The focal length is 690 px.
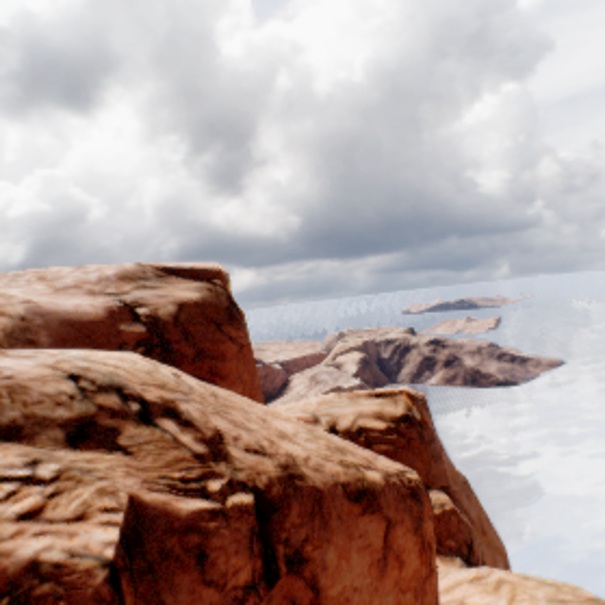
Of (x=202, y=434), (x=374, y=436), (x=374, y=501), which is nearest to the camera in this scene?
(x=202, y=434)

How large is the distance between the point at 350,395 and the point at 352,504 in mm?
26035

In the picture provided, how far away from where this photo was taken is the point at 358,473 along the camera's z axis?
17.3 meters

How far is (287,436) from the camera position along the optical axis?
17.4 metres

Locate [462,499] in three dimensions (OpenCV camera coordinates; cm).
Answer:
(1000, 1231, 4244)

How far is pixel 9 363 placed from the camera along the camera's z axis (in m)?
13.9

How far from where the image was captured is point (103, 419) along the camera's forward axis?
13425 millimetres

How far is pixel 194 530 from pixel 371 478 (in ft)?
22.5

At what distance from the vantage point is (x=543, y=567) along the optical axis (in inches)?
2292

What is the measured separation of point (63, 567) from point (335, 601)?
7.23 m

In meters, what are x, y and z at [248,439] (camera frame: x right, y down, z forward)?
(-1.18, 3.09, 15.55)

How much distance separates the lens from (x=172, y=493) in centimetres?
1234

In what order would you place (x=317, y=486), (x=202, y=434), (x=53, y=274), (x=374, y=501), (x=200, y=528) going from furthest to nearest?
1. (x=53, y=274)
2. (x=374, y=501)
3. (x=317, y=486)
4. (x=202, y=434)
5. (x=200, y=528)

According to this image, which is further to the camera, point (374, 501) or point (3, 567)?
point (374, 501)

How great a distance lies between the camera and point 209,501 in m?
12.7

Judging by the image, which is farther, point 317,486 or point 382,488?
point 382,488

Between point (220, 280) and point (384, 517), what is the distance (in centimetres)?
1187

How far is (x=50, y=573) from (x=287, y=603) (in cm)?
597

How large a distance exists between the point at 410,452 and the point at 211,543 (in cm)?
2715

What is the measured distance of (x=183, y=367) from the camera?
21.6 m

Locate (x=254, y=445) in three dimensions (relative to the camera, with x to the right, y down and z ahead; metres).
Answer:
(-1.03, 3.21, 15.47)

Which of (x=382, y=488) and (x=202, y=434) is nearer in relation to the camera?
(x=202, y=434)

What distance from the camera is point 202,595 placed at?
1117cm
